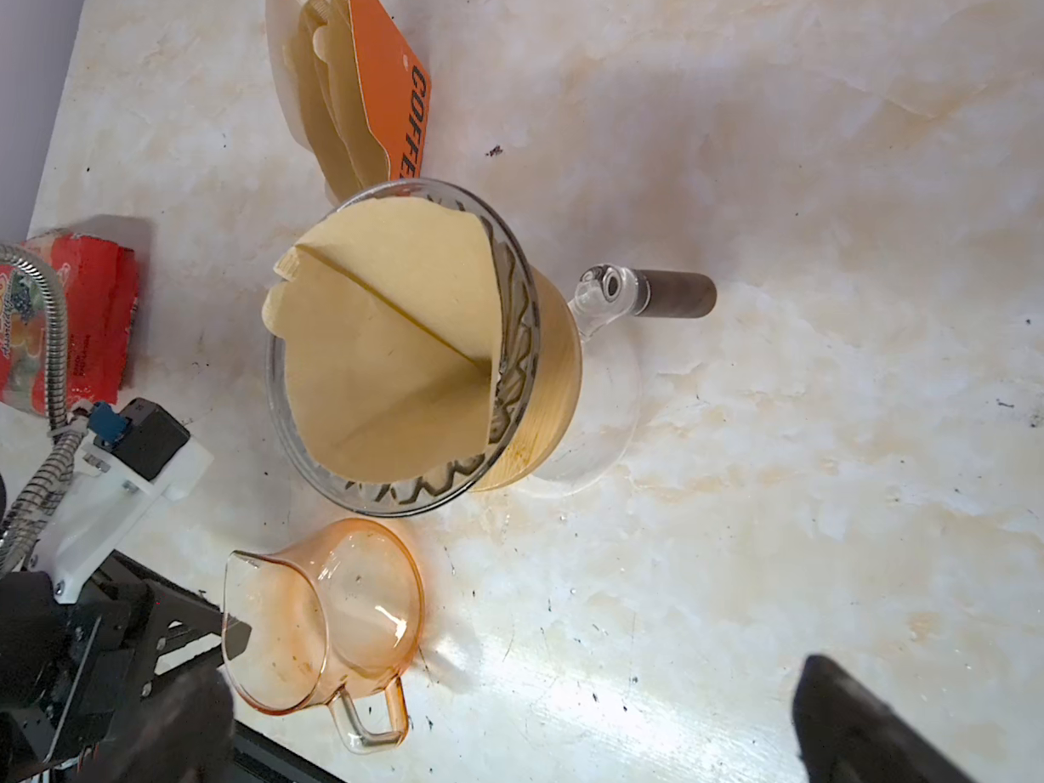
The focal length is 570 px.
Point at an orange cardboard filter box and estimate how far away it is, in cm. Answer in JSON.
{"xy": [349, 75], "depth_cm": 34.3}
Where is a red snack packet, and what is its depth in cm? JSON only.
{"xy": [94, 266], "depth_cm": 48.8}
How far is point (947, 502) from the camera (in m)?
0.277
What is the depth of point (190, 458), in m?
0.309
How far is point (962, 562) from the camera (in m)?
0.272
